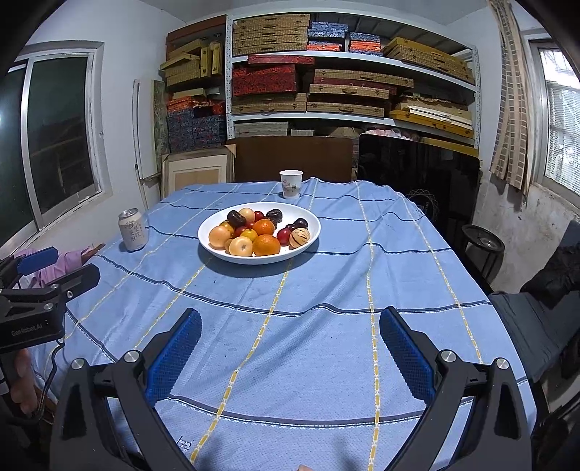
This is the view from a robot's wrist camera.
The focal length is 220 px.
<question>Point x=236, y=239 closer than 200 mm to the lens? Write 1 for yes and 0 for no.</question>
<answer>0</answer>
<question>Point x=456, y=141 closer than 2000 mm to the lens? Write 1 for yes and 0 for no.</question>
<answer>1</answer>
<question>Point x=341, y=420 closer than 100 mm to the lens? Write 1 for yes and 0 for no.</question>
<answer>0</answer>
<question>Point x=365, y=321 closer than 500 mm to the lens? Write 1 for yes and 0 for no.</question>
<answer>1</answer>
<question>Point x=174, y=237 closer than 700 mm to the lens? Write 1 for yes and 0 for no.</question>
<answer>1</answer>
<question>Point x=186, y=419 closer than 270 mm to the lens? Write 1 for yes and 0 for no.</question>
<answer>1</answer>
